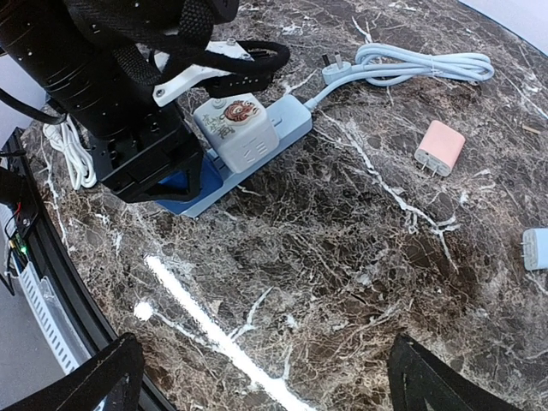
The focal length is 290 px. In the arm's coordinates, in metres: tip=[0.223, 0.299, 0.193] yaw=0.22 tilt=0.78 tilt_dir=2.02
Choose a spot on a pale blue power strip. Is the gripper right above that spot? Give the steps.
Pale blue power strip: at (289, 117)
Where the gripper would land: (308, 317)
Gap right in the image ≈ -0.009 m
Gap up in the image ≈ 0.201 m
Image right, in the arm's axes = (cos(yaw), sin(yaw)) = (cos(0.22), sin(0.22)) = (0.976, 0.218)
Image up, in the arm's axes = (-sin(yaw), cos(yaw)) = (-0.218, 0.976)
Move = gap right × image right + gap up × image up = -0.009 × (0.976, 0.218) + 0.201 × (-0.218, 0.976) = (-0.053, 0.194) m
Target = tip + move = (0.223, 0.299) + (-0.053, 0.194) = (0.170, 0.493) m
Distance to move = √((-0.053)² + 0.194²) = 0.201 m
Lined up (within 0.02 m)? 0.201 ≥ 0.02, so no
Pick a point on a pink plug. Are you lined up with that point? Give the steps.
Pink plug: at (438, 151)
Where the gripper would land: (308, 317)
Gap right in the image ≈ 0.141 m
Gap up in the image ≈ 0.149 m
Image right, in the arm's axes = (cos(yaw), sin(yaw)) = (cos(0.22), sin(0.22)) = (0.976, 0.218)
Image up, in the arm's axes = (-sin(yaw), cos(yaw)) = (-0.218, 0.976)
Move = gap right × image right + gap up × image up = 0.141 × (0.976, 0.218) + 0.149 × (-0.218, 0.976) = (0.105, 0.176) m
Target = tip + move = (0.223, 0.299) + (0.105, 0.176) = (0.328, 0.475) m
Distance to move = √(0.105² + 0.176²) = 0.205 m
Lined up (within 0.02 m)? 0.205 ≥ 0.02, so no
